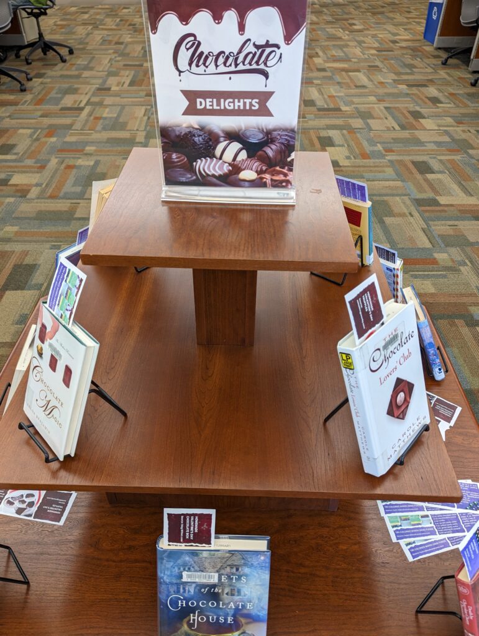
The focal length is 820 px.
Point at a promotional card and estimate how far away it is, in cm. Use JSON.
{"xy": [189, 526], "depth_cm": 108.2}
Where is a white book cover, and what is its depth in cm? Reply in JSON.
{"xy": [386, 388], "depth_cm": 106.1}
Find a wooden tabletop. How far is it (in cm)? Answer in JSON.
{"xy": [223, 224], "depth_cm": 112.4}
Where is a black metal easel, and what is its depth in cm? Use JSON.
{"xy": [38, 442], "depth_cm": 112.1}
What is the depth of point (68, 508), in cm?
132.2
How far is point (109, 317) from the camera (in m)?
1.364
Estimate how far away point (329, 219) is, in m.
1.145
